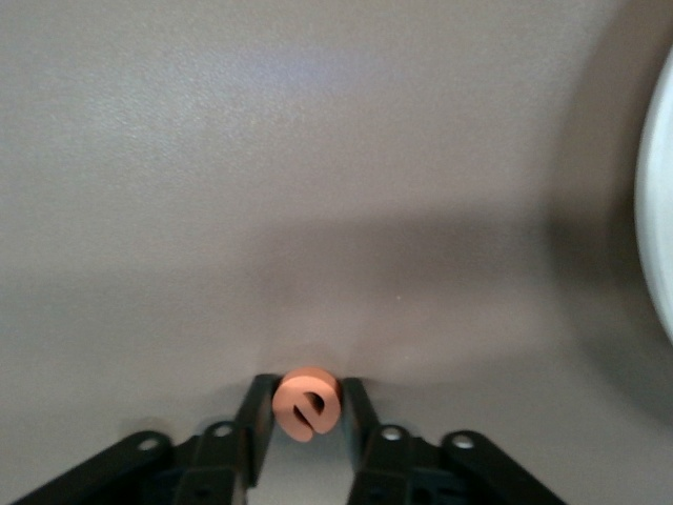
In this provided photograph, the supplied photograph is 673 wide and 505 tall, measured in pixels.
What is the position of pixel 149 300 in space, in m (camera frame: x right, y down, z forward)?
(-0.072, 0.018, 0.154)

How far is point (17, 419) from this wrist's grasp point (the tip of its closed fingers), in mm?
122

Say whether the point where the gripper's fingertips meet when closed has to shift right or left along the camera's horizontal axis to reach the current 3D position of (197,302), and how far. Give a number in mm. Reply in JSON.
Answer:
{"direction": "left", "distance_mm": 43}

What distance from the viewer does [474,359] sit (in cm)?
15.1

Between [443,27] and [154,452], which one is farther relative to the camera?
[443,27]

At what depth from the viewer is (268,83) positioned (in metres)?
0.14

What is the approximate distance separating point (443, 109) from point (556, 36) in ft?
0.14

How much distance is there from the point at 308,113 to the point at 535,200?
3.27 inches

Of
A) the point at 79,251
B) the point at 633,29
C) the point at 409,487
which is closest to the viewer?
the point at 409,487

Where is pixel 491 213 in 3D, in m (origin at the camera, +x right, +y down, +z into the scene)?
(0.053, -0.014, 0.141)

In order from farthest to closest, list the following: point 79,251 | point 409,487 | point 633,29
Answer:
point 79,251, point 633,29, point 409,487

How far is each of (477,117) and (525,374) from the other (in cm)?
9.4

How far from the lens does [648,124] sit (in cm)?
11.0

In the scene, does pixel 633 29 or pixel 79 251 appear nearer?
pixel 633 29

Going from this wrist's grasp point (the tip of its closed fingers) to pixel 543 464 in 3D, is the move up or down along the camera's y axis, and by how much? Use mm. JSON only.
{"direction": "down", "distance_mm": 22}

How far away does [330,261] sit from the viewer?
147mm

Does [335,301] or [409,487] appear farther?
[335,301]

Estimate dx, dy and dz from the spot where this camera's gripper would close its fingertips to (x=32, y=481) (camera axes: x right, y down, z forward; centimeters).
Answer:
(-11.9, 3.6, 0.7)

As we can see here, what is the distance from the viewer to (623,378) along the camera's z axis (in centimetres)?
14.8

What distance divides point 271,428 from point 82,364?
8.0 centimetres

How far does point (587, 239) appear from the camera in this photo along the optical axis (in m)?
0.14

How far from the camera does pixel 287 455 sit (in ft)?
0.53

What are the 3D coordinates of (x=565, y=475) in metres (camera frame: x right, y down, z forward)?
(0.088, 0.086, 0.157)

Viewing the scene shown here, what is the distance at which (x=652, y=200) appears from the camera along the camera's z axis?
0.11 m

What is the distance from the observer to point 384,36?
133 mm

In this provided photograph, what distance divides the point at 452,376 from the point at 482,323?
0.02m
